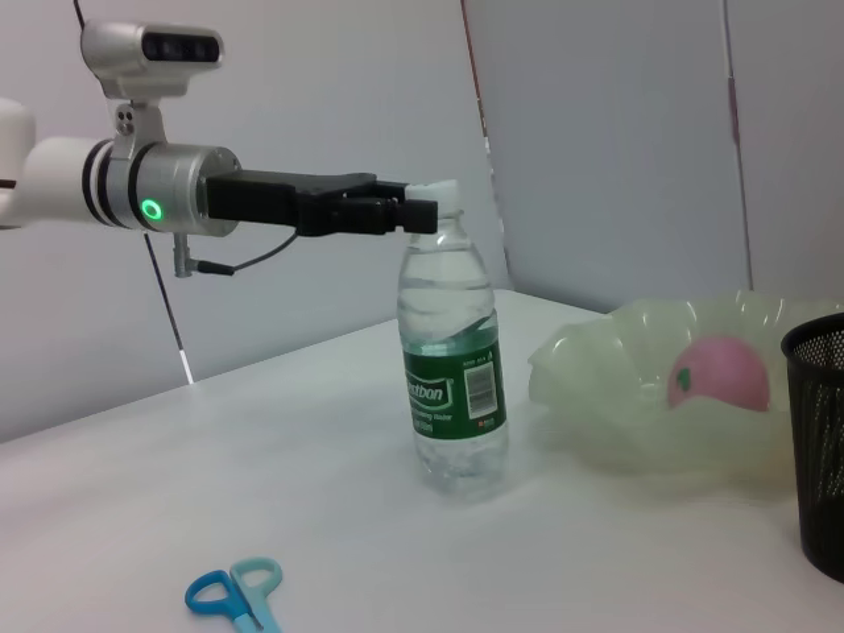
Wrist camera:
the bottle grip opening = 5.9 cm.
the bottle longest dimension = 19.2 cm.
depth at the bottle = 46.0 cm.
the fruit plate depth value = 58.7 cm.
